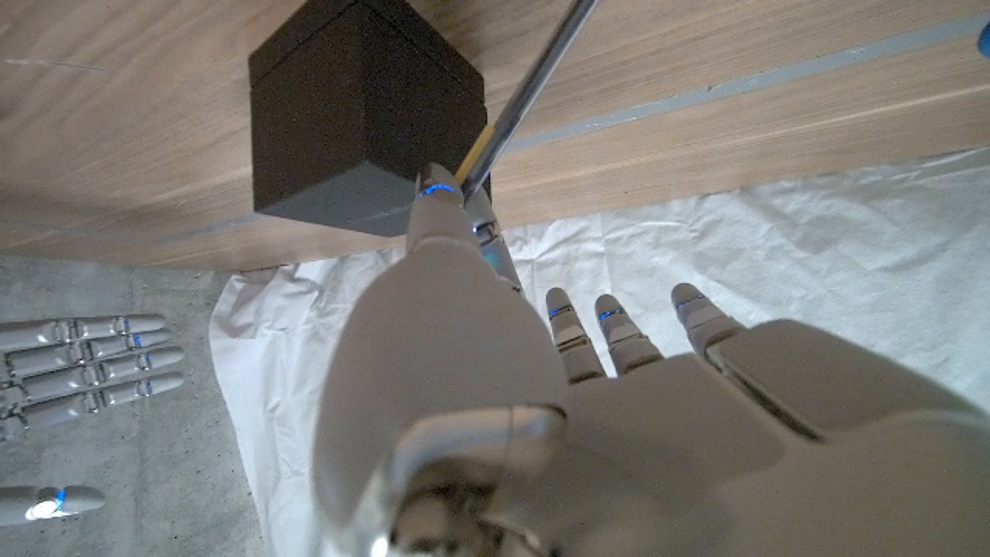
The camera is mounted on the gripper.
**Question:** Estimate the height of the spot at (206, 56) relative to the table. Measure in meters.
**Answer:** about 0.000 metres

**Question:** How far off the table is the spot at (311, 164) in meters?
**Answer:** about 0.065 metres

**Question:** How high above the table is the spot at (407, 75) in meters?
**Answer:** about 0.033 metres

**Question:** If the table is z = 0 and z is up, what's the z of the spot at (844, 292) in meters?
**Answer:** about 0.135 metres

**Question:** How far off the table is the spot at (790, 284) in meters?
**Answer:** about 0.122 metres

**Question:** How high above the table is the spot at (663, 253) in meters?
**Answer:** about 0.068 metres

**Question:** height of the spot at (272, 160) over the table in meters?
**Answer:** about 0.057 metres

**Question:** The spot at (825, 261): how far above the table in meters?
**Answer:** about 0.100 metres

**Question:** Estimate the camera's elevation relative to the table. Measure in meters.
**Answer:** about 0.129 metres

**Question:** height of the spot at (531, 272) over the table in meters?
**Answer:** about 0.073 metres

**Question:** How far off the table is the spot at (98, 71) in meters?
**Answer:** about 0.000 metres

